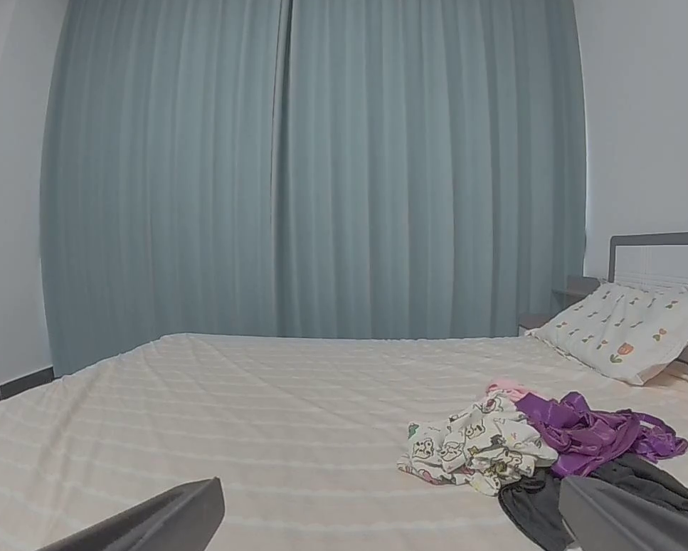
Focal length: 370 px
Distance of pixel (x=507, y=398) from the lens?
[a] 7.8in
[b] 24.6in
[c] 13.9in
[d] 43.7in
b
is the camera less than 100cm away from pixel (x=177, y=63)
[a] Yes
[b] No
b
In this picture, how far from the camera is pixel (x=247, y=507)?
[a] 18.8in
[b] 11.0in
a
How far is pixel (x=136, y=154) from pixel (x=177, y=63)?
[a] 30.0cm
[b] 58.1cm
b
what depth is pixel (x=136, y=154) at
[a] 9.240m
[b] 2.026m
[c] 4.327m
b
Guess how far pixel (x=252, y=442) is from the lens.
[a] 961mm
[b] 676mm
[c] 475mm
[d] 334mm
b
